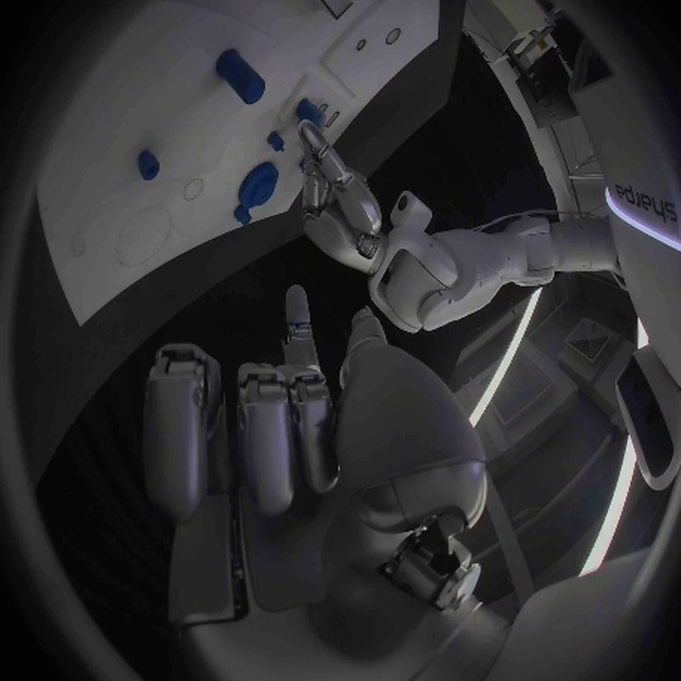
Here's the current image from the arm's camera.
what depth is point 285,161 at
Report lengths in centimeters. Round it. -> 24 centimeters
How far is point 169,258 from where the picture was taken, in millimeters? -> 184 millimeters
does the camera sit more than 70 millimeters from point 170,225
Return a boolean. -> True
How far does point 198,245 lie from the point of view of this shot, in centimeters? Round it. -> 22 centimeters
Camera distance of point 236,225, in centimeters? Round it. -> 27 centimeters
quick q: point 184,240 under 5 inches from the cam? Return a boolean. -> False
